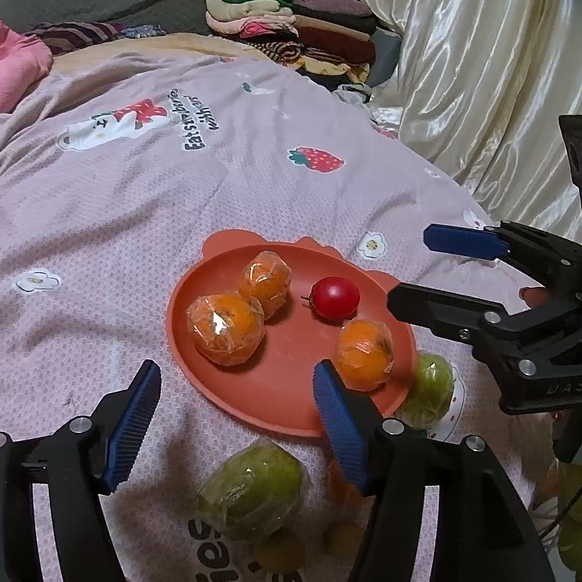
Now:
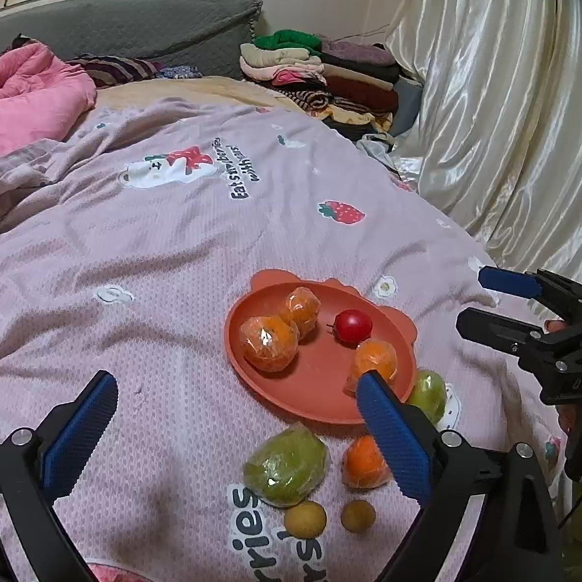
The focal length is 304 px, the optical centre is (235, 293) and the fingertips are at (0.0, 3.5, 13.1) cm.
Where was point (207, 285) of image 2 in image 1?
[149, 256]
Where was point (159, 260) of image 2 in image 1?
[89, 231]
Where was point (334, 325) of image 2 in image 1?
[311, 298]
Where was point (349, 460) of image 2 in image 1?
[333, 474]
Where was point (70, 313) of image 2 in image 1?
out of view
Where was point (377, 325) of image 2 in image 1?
[365, 296]
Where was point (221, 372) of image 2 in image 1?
[167, 370]
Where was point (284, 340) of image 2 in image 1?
[242, 325]
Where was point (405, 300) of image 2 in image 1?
[397, 261]
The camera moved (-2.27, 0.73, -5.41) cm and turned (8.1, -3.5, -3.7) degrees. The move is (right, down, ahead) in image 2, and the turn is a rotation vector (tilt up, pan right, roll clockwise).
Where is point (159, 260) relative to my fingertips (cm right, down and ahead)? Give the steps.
Same point in image 1: (89, 231)
Lens distortion: too large to triangulate
Estimated depth ≈ 26.1 cm
Right of the camera ≈ -6.7 cm
Down from the camera ≈ -2.9 cm
From the fingertips = (right, down, depth) − fingertips = (-6.7, -2.9, 26.1) − (0.0, 3.5, 13.1) = (-6.7, -6.4, 13.0) cm
Is that point where the fingertips would close? no
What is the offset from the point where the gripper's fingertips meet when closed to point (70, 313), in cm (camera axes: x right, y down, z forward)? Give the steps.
Same point in image 1: out of view, so can't triangulate
Estimated depth ≈ 21.0 cm
Right of the camera ≈ -12.8 cm
Down from the camera ≈ 1.5 cm
From the fingertips = (right, down, depth) − fingertips = (-12.8, 1.5, 21.0) − (0.0, 3.5, 13.1) = (-12.8, -2.0, 7.9) cm
Is that point where the fingertips would close? no
